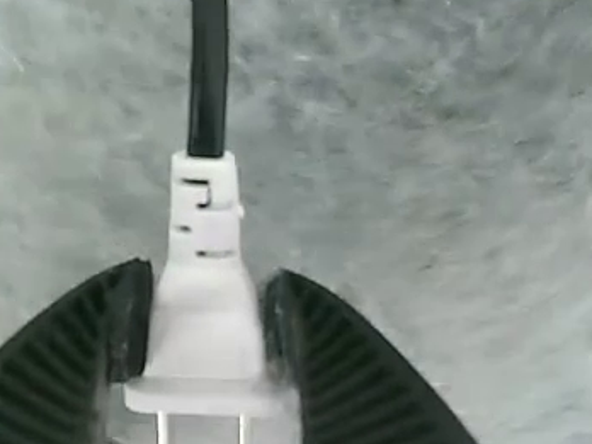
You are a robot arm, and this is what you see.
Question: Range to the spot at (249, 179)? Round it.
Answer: Around 0.20 metres

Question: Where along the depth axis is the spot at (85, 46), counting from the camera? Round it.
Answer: Around 0.18 metres

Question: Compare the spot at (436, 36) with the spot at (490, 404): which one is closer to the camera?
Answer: The spot at (436, 36)

